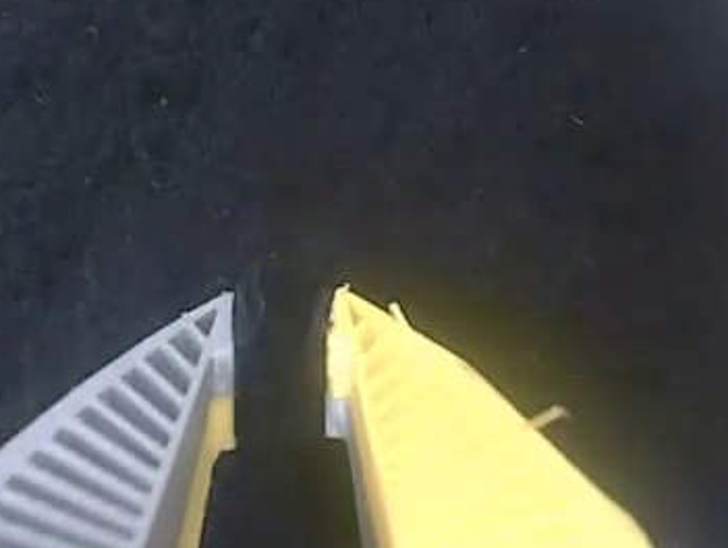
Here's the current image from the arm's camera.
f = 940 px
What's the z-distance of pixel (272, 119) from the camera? 0.16 meters
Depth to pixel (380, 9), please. 0.16 meters
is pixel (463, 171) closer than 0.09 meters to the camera Nope
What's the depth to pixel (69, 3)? 0.15 meters
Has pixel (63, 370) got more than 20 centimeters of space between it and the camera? Nope
